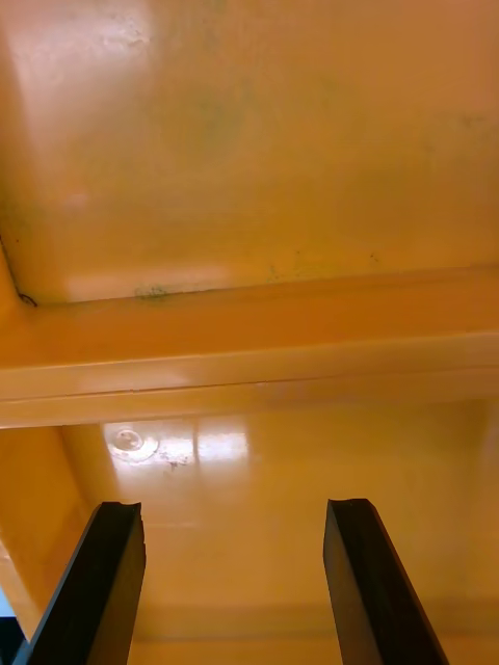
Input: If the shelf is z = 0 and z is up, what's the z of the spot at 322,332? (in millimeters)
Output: ~55 millimetres
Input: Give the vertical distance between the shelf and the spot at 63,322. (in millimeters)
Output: ~23 millimetres
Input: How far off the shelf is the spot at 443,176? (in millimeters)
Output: ~0 millimetres
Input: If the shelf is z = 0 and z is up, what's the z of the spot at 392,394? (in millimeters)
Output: ~64 millimetres
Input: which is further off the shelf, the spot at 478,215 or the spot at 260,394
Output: the spot at 260,394
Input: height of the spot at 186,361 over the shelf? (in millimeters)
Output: ~66 millimetres
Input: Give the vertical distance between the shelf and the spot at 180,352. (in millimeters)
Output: ~62 millimetres
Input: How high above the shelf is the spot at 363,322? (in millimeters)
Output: ~49 millimetres
